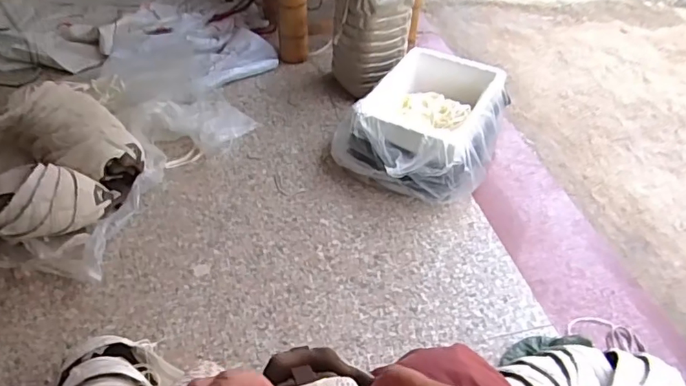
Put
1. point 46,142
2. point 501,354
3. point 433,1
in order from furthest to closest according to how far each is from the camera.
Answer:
point 433,1 → point 46,142 → point 501,354

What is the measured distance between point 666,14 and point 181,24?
6.369ft

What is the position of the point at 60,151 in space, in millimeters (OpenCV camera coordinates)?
(-636, -91, 1130)

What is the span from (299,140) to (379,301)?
52.1cm

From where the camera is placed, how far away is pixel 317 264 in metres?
1.028

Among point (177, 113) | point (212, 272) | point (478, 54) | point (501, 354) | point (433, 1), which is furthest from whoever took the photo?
point (433, 1)

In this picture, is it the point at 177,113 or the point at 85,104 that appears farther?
the point at 177,113

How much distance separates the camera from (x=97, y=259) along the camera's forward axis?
0.963m

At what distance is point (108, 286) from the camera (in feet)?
3.191

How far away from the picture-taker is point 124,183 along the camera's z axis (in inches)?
44.99

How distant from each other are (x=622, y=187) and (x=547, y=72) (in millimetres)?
557

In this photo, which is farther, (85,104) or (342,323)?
(85,104)

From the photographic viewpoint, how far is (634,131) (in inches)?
60.19

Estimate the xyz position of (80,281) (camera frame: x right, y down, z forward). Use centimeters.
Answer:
(-51.4, 17.5, 97.3)

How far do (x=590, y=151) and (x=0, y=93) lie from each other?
164.1 cm

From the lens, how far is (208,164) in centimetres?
124.5

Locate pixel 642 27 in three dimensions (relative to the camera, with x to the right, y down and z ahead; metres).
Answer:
(1.195, -0.655, 2.110)

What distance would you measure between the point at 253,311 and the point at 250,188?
1.116 ft

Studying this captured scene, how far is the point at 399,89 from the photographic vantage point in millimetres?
1426

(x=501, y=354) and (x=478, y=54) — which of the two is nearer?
(x=501, y=354)

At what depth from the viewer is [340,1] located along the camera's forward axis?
1.383 m

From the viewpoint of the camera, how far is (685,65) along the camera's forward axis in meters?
1.883

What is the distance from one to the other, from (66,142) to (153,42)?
56.6 cm
